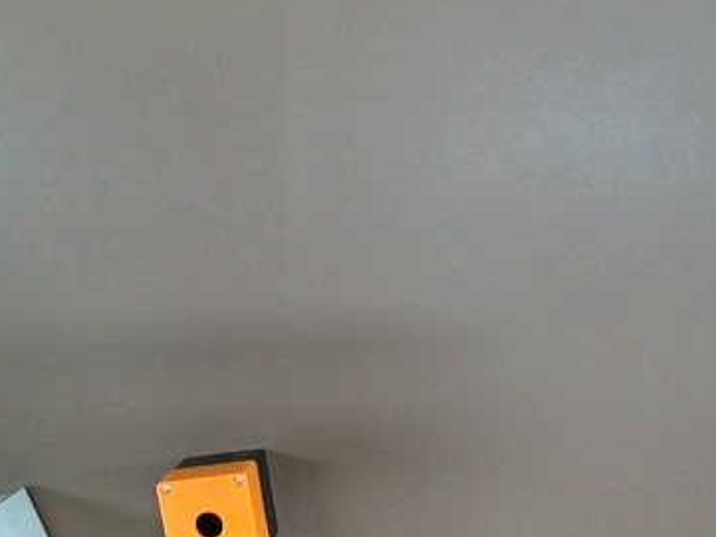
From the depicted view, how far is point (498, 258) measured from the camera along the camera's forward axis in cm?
61.6

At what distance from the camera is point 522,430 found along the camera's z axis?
625 mm

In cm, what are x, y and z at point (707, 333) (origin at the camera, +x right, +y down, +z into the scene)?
(28.5, 5.3, 60.0)

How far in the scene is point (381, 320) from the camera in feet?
2.072

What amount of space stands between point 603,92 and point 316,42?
22.9 cm

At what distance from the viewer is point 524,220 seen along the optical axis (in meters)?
0.611

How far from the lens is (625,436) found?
61.5 centimetres

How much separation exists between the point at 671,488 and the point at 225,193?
0.444 meters

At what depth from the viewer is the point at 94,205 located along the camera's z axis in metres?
0.653

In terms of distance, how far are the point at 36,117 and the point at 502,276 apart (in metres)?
0.396

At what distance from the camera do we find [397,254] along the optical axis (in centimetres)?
62.5

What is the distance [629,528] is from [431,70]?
41.4 cm

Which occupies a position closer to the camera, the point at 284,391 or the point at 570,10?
the point at 570,10

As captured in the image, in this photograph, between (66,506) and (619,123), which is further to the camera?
(66,506)

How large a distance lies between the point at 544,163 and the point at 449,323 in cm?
15.0

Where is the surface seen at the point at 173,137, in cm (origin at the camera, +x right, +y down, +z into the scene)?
(-14.6, -10.4, 64.0)

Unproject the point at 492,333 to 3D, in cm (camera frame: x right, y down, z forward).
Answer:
(11.1, 5.4, 62.1)

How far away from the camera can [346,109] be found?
621 millimetres

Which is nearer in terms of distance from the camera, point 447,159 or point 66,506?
point 447,159

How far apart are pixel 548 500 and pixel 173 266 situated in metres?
0.368

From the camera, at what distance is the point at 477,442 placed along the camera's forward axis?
63.1 centimetres
